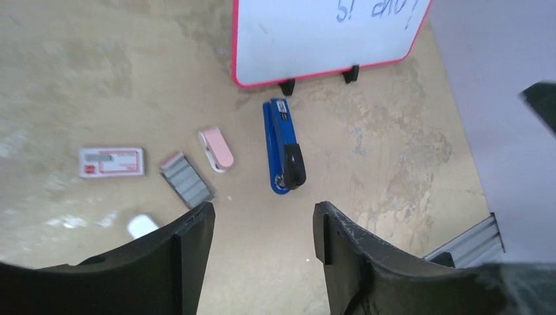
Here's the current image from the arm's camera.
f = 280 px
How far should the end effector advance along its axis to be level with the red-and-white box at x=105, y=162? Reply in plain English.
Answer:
Approx. 0.149 m.
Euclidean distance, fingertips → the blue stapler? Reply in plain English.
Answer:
0.266 m in a straight line.
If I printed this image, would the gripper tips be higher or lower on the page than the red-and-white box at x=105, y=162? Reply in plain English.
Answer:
In the image, the gripper tips appear lower than the red-and-white box at x=105, y=162.
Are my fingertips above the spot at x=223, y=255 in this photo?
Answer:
Yes.
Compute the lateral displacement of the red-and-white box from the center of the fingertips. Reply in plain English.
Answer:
From here, 0.210 m left.
